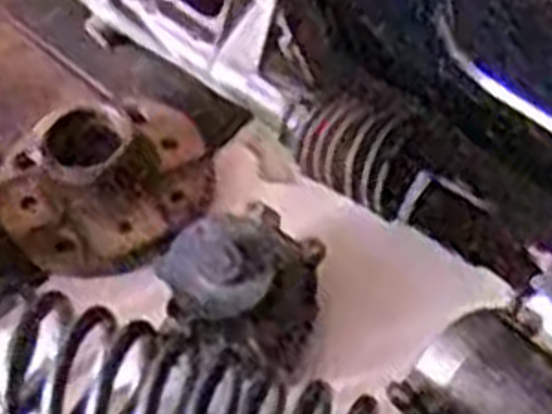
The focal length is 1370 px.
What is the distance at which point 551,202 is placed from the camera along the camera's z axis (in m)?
0.817

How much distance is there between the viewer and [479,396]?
712mm

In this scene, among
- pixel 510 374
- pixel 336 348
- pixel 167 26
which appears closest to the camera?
pixel 510 374

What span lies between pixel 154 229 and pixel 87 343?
12.5cm

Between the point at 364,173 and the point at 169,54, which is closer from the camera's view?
the point at 364,173

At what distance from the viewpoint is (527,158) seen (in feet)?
2.694

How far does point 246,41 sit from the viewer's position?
35.60 inches

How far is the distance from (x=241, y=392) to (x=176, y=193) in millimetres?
179

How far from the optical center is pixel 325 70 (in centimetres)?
87.1

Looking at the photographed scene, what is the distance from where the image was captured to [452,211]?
2.728ft

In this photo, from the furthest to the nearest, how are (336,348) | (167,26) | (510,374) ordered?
(167,26) > (336,348) > (510,374)

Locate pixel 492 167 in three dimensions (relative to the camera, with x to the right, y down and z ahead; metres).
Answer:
(0.130, -0.024, 0.826)

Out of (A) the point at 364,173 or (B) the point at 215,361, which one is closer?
(B) the point at 215,361

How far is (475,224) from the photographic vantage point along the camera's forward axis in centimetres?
82.8

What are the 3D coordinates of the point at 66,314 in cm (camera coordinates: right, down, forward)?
(-11.6, 6.0, 76.3)

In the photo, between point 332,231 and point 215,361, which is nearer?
point 215,361

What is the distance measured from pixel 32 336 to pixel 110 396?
0.192 feet

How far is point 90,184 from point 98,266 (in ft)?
0.172

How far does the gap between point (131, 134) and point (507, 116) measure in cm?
23.6

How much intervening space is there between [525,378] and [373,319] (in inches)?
5.45

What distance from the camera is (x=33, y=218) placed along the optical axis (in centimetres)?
85.4

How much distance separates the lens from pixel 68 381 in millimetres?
759

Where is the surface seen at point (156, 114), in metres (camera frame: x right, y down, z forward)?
(-0.079, -0.061, 0.908)
